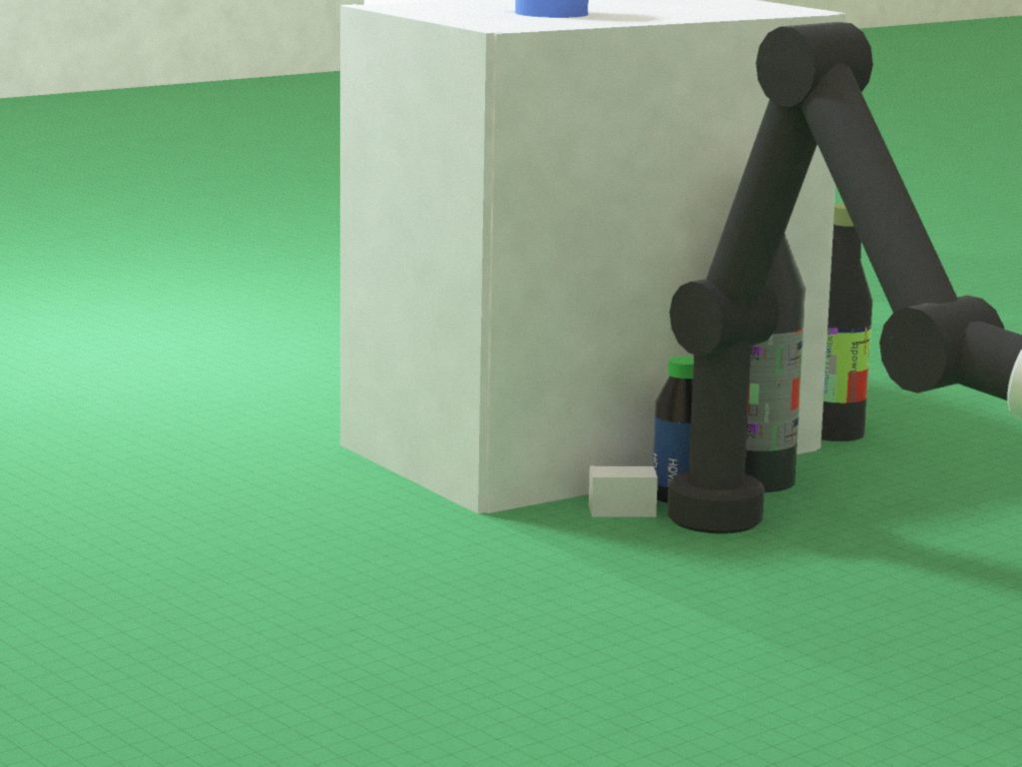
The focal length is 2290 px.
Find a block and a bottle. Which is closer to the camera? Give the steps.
Block: at (623, 491), depth ~ 202.0 cm
Bottle: at (846, 336), depth ~ 223.9 cm
Depths: 202.0 < 223.9
Closer: block
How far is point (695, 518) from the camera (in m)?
1.98
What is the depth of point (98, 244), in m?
3.12
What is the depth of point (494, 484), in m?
2.02
